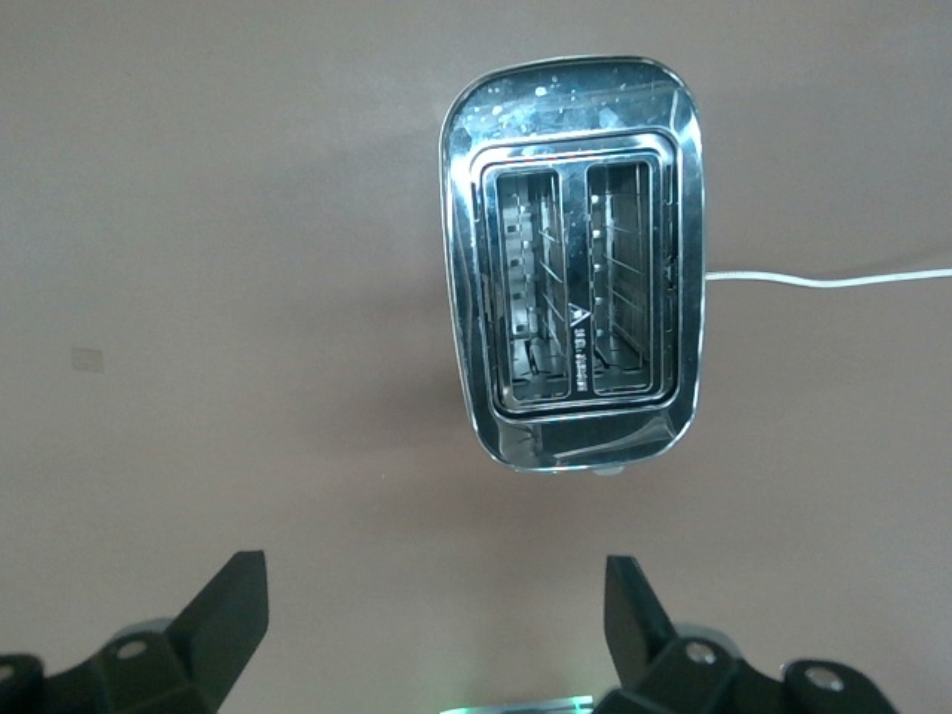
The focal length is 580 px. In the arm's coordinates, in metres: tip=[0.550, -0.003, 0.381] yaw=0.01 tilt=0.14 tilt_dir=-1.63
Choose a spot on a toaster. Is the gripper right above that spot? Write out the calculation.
Toaster: pixel (573, 342)
Where the gripper would land: (462, 372)
Gap right in the image ~ 0.069 m
Gap up in the image ~ 0.019 m
Image right, in the arm's axes = (cos(yaw), sin(yaw)) = (cos(0.01), sin(0.01)) = (1.000, 0.010)
Image up, in the arm's axes = (-sin(yaw), cos(yaw)) = (-0.010, 1.000)
Move = gap right * image right + gap up * image up = 0.069 * (1.000, 0.010) + 0.019 * (-0.010, 1.000) = (0.069, 0.020) m
Goal = tip + move = (0.550, -0.003) + (0.069, 0.020) = (0.619, 0.017) m
Length of the move = sqrt(0.069**2 + 0.020**2) = 0.072 m
Lined up (within 0.02 m)? 0.072 >= 0.02, so no
